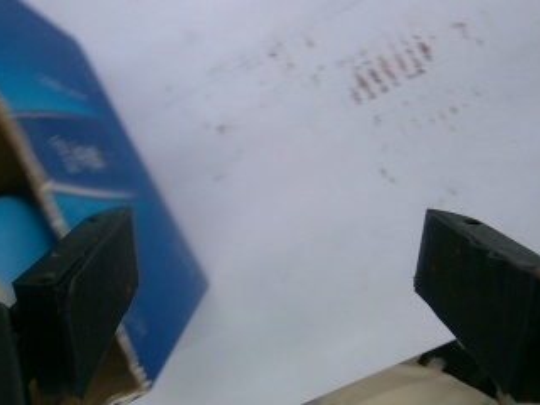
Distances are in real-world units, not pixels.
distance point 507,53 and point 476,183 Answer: About 10.7cm
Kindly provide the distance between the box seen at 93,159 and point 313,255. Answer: About 19.3cm
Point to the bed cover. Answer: Can't see any bed cover
